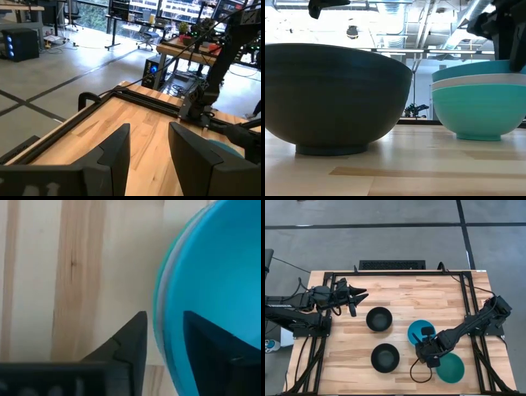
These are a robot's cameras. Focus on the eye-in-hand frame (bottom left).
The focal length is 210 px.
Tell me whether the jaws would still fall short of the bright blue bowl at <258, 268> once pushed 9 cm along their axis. Nope.
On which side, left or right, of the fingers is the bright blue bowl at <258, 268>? Right.
